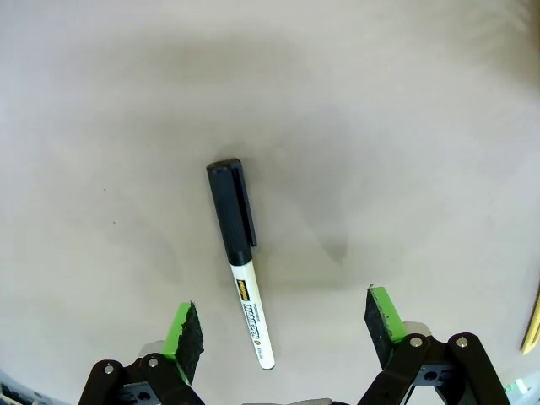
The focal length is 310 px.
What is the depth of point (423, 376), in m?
0.085
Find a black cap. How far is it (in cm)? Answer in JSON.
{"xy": [225, 173], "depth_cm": 12.7}
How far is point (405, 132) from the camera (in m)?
0.136
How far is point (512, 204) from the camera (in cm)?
15.6
